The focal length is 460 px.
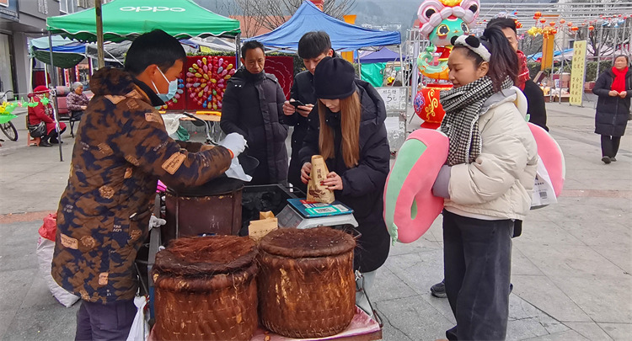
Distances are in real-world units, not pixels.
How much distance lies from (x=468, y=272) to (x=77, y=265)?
73.7 inches

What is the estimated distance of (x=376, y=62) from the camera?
17.8 meters

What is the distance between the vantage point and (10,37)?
2197 centimetres

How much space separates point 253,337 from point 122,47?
11880mm

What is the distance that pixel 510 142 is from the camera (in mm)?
2096

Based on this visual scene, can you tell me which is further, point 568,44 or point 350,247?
point 568,44

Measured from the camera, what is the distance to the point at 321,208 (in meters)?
2.35

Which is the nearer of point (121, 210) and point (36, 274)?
point (121, 210)

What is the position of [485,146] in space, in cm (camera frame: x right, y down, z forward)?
(81, -12, 216)

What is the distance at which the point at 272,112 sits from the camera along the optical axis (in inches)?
163

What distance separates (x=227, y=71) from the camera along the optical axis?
29.1ft

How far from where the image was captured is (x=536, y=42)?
38.0 m

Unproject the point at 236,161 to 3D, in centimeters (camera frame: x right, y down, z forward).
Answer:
(-38, -4, 217)

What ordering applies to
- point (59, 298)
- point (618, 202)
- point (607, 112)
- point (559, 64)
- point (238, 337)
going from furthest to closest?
1. point (559, 64)
2. point (607, 112)
3. point (618, 202)
4. point (59, 298)
5. point (238, 337)

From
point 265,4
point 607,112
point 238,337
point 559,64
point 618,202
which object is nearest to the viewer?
point 238,337

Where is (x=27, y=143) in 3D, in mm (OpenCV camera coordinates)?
(-7232, -676, 11438)

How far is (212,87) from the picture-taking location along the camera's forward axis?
9.08 meters

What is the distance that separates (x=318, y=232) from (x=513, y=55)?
1312mm

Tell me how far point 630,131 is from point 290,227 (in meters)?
13.7

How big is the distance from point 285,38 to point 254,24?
15282 mm

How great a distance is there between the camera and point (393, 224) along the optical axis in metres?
2.18

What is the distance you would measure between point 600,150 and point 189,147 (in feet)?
33.7

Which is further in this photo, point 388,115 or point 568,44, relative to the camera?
point 568,44
